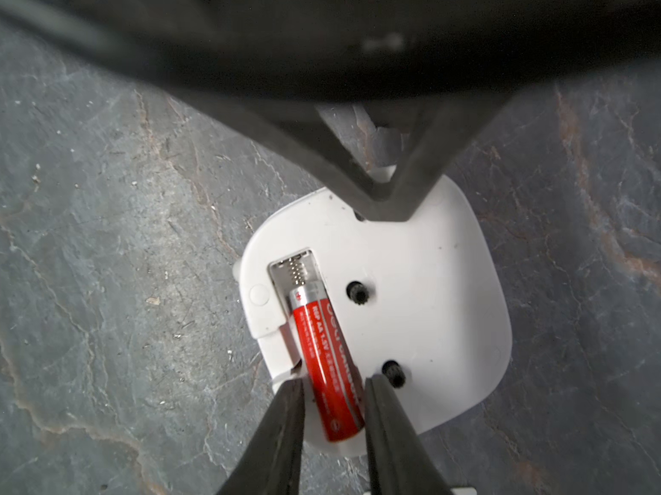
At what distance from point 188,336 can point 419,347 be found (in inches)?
4.15

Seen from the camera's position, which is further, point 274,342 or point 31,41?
point 31,41

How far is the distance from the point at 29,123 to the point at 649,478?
1.138 ft

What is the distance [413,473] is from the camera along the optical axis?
0.206ft

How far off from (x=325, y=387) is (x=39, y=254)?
5.62 inches

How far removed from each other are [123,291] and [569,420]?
22.9cm

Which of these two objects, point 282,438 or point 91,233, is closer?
point 282,438

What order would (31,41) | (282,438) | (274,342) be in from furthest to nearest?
(31,41)
(274,342)
(282,438)

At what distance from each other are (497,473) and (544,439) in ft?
0.095

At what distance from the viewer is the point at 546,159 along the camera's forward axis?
14.0cm

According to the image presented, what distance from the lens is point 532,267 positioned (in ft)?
0.469

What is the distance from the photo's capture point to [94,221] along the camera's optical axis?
13.4 cm

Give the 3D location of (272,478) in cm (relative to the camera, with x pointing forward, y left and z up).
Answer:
(6.4, 1.2, -4.7)

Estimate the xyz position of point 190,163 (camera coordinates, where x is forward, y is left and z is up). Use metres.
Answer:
(0.134, 0.065, 0.037)

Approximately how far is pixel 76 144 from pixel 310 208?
0.118m

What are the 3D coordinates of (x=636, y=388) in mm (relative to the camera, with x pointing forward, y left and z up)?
(149, -159, -68)

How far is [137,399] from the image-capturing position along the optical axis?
0.139 metres

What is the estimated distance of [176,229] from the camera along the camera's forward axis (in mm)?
136

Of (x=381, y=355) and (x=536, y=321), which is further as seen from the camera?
(x=536, y=321)

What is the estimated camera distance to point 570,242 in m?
0.143

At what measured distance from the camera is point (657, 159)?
0.142 metres

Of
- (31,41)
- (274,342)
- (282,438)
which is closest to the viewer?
(282,438)

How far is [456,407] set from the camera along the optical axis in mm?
112
